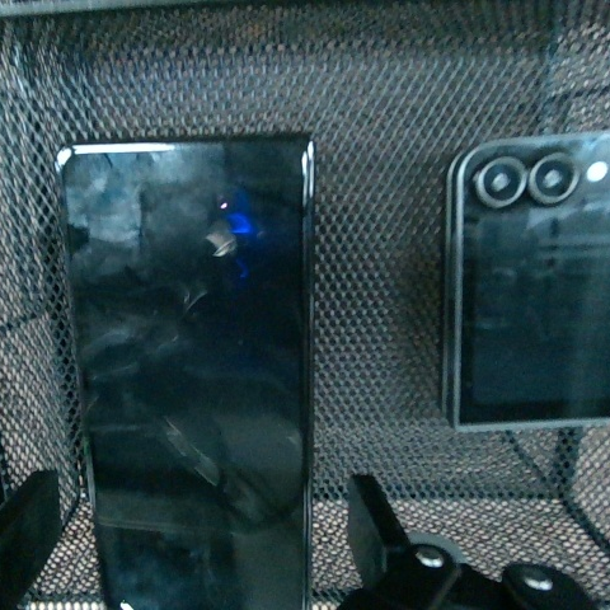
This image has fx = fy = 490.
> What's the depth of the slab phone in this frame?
146 mm
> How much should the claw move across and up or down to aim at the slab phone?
left 5 mm / up 47 mm
